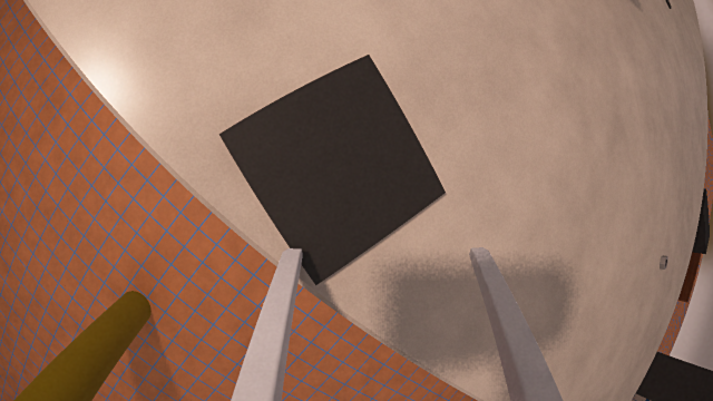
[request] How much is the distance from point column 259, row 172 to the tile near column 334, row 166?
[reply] Estimated: 2.4 centimetres.
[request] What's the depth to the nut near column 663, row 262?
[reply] Close to 20.3 centimetres.
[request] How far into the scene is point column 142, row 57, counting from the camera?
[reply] Around 8.1 centimetres.
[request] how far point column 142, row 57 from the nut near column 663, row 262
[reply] Close to 41.6 centimetres.
